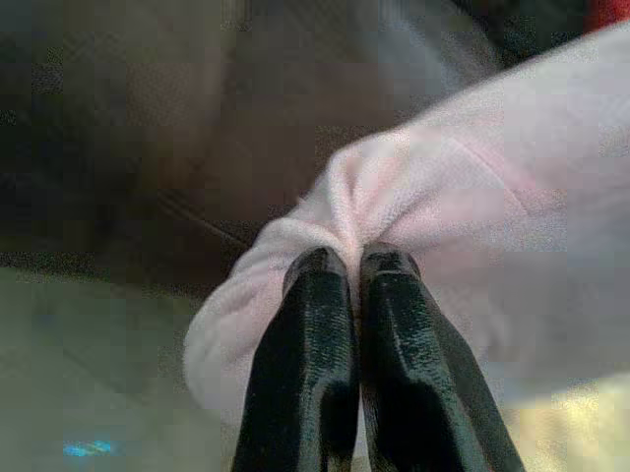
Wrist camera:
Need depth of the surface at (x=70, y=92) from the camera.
16.6 centimeters
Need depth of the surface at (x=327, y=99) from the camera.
36.7 centimeters
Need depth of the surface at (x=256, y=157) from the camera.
32.5 centimeters
